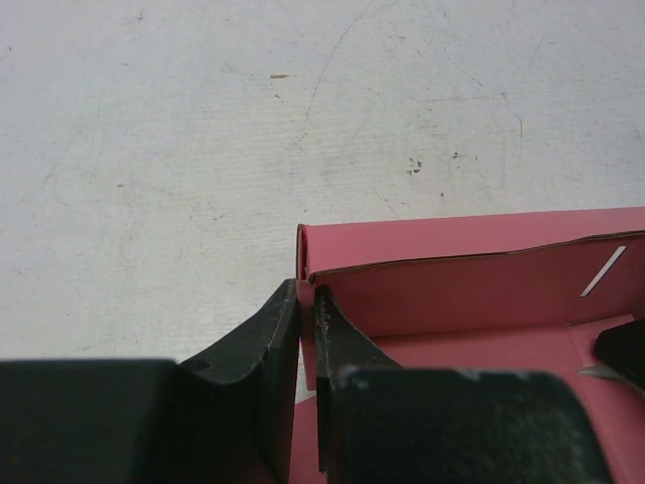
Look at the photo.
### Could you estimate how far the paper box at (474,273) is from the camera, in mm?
140 millimeters

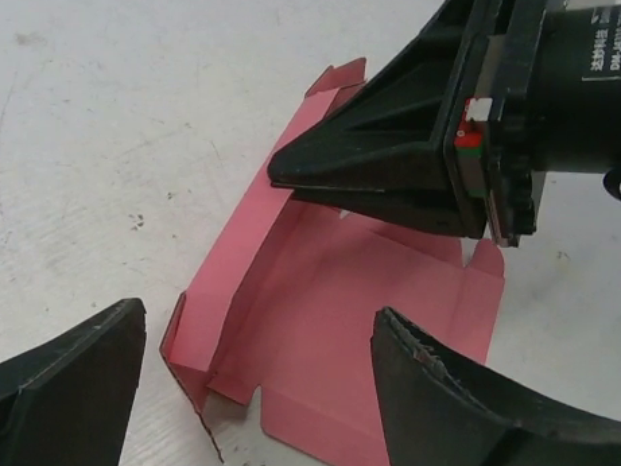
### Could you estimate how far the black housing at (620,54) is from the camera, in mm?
167 millimeters

